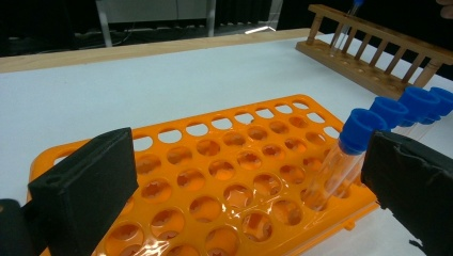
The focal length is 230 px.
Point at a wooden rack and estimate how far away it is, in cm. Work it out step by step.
Pixel: (376, 79)
Edge pixels: (309, 34), (429, 78)
Size in the image = √((429 - 309)² + (78 - 34)²) = 128 px
Real size ≈ 21.6 cm
Depth = focal length × real size / size in the image = 230 × 21.6 / 128 = 38.8 cm
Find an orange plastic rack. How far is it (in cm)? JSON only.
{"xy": [229, 163], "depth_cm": 16.7}
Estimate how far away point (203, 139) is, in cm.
18.1
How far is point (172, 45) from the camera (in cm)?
47.3
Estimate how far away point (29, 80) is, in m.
0.294
